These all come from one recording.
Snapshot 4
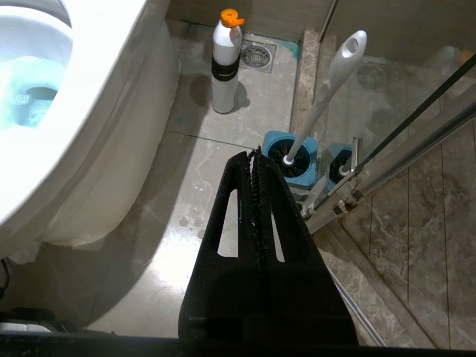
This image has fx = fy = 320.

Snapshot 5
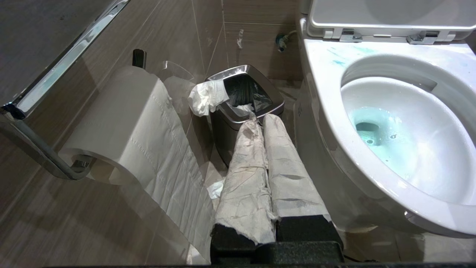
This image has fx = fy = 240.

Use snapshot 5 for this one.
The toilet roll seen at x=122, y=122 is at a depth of 211 mm.
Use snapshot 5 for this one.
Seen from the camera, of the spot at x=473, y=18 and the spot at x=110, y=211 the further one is the spot at x=473, y=18.
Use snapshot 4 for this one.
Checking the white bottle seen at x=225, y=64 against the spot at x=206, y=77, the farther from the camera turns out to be the spot at x=206, y=77.
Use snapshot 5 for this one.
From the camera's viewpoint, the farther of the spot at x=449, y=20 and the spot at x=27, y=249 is the spot at x=449, y=20.
